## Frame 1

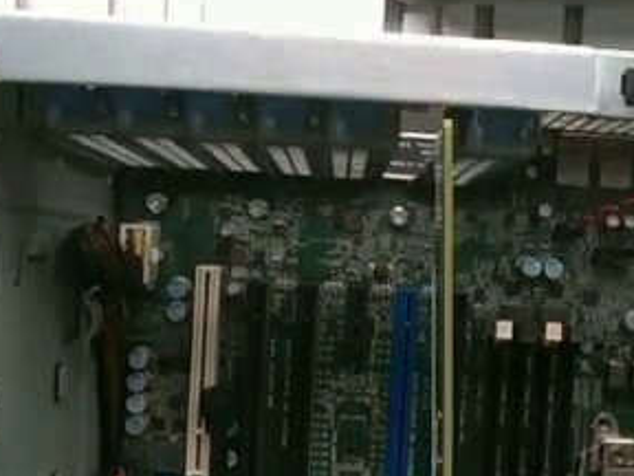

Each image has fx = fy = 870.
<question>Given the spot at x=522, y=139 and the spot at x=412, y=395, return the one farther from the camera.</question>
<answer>the spot at x=412, y=395</answer>
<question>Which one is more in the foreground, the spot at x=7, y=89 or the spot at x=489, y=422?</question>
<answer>the spot at x=7, y=89</answer>
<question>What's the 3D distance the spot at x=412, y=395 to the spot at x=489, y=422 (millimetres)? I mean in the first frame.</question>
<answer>about 34 mm</answer>
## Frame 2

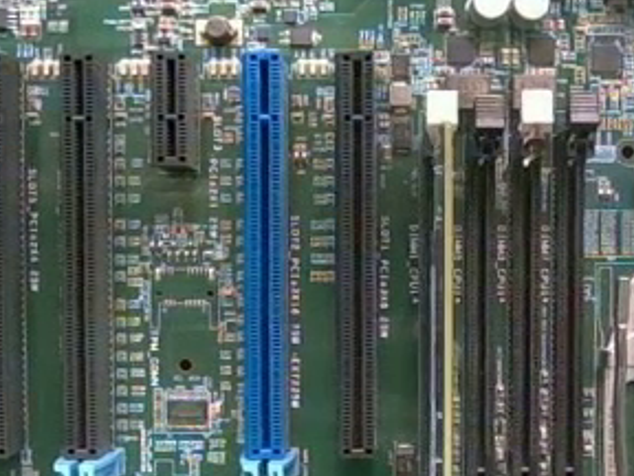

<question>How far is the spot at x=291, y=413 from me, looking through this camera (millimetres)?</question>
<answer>about 200 mm</answer>
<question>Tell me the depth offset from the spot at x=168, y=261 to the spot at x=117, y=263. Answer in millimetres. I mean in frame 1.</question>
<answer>about -63 mm</answer>
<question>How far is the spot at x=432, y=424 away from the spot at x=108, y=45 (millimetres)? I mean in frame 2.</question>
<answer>about 115 mm</answer>
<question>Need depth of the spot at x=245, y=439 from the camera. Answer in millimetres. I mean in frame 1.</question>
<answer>about 358 mm</answer>
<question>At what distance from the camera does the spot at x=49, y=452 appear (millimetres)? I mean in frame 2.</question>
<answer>about 204 mm</answer>
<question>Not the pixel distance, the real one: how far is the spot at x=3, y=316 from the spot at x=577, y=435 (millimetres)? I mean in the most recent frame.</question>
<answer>about 133 mm</answer>
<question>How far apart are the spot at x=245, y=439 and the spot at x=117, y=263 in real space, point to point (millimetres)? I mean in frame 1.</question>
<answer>about 101 mm</answer>
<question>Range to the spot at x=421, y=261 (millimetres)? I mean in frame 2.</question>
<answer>about 199 mm</answer>
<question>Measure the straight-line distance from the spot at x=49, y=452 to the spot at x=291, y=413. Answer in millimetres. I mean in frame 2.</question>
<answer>about 57 mm</answer>
